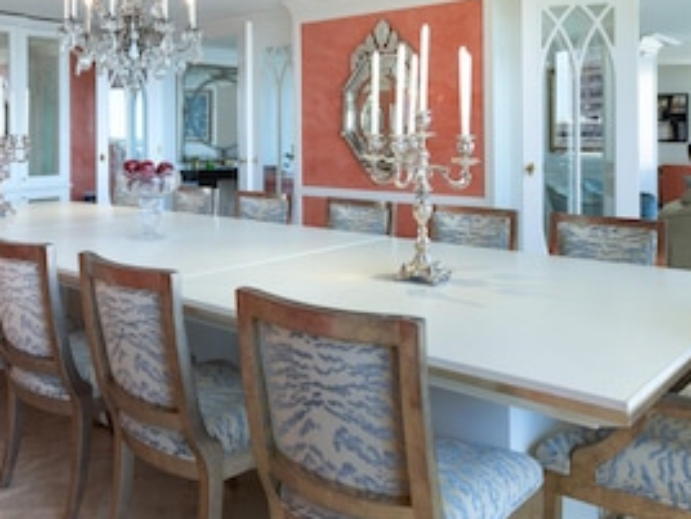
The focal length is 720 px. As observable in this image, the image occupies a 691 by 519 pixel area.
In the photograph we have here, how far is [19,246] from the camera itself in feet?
7.07

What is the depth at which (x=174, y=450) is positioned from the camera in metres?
1.98

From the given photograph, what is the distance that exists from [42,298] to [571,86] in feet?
12.0

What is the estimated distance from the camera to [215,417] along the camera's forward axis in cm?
202

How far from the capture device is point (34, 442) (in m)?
2.92

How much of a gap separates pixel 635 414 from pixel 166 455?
1.19 metres

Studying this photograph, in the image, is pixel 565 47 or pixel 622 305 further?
pixel 565 47

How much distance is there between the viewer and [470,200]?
208 inches

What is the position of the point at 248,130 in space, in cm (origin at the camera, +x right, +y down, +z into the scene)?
(-88, -117, 631)

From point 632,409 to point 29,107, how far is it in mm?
6155

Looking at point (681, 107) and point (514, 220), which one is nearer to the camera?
point (514, 220)

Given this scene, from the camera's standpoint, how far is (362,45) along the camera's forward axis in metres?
5.46

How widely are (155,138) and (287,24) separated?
9.32 ft

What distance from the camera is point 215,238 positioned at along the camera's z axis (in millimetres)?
3185

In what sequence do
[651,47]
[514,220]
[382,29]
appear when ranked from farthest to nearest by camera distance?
[651,47]
[382,29]
[514,220]

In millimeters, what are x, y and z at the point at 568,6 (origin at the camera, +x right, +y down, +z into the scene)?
(1386, -1606, 4513)

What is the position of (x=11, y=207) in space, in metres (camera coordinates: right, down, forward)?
(-1.98, -0.31, 4.08)

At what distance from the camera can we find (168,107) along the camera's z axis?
27.1ft

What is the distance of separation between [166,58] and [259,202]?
3.86 feet

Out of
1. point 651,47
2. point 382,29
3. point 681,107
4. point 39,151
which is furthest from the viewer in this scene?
point 681,107

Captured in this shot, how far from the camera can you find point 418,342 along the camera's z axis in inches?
52.8

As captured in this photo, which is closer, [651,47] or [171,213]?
[171,213]

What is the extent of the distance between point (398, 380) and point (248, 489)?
144 cm
